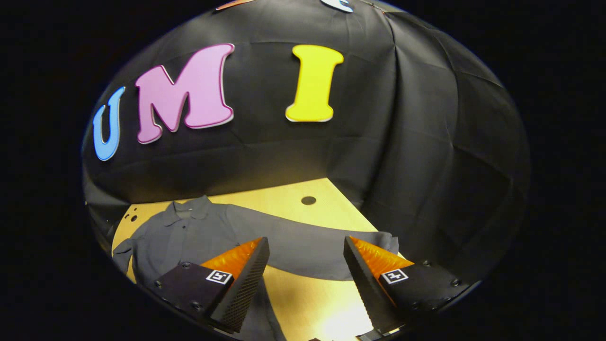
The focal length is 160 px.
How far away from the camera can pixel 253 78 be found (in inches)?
13.72

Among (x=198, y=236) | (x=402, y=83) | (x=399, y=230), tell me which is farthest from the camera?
(x=399, y=230)

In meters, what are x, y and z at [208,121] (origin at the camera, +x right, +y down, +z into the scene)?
(-0.290, -0.181, 0.370)

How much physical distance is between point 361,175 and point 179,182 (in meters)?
0.792

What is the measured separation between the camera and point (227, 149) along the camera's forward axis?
1.489ft

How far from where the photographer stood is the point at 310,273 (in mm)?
285

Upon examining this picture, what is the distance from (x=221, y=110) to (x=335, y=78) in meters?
0.397

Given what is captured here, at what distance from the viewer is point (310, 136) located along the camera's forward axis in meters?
0.535

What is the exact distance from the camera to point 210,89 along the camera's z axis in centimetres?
31.2

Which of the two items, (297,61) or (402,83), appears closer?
(297,61)

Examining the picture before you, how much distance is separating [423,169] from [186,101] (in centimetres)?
89.5

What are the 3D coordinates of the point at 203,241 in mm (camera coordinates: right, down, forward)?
(-297, 224, 335)

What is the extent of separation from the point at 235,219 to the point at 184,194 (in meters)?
0.276

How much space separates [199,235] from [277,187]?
0.372 meters

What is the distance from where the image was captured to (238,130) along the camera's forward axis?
0.431 meters

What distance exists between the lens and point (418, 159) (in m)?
0.500

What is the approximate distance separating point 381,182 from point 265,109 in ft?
1.921

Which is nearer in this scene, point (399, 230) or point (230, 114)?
point (230, 114)

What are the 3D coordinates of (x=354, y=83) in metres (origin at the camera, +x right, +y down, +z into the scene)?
(0.191, -0.393, 0.456)

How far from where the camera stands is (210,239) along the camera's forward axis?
34.7 centimetres

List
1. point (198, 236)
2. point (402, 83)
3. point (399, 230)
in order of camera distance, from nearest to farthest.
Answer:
point (198, 236) < point (402, 83) < point (399, 230)

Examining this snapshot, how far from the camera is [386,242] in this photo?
0.316 m

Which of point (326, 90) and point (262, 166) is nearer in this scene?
point (326, 90)
